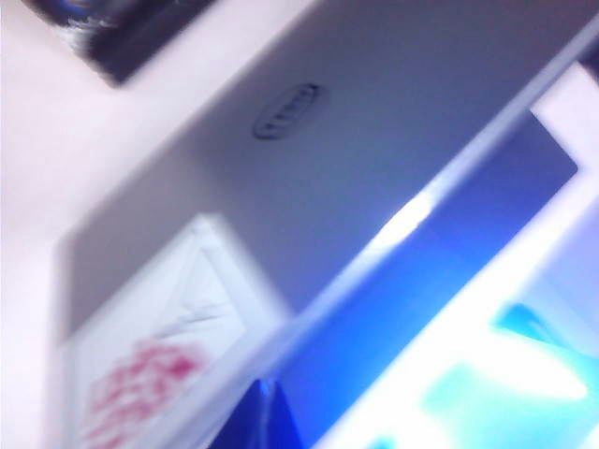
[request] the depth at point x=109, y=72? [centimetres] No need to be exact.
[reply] About 28 cm.
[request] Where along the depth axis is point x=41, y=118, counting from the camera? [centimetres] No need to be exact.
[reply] Its depth is about 30 cm.
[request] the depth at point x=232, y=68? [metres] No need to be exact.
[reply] Somewhere near 0.31 m.
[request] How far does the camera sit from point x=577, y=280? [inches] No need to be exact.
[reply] Roughly 14 in from the viewpoint.
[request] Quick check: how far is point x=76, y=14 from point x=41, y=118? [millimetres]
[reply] Roughly 83 mm.
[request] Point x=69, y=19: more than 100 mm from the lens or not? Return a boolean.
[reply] True
